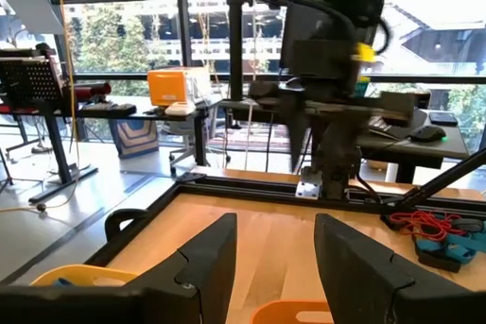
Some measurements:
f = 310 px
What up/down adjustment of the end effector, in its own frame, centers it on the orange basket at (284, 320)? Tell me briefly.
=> Just 19.8cm down.
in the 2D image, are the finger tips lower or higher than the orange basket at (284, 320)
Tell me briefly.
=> In the 2D image, the finger tips appear higher than the orange basket at (284, 320).
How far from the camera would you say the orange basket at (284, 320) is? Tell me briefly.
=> 31.8cm or so.
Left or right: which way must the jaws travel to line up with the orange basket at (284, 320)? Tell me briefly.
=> The orange basket at (284, 320)? right.
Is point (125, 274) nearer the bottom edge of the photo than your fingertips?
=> Yes.
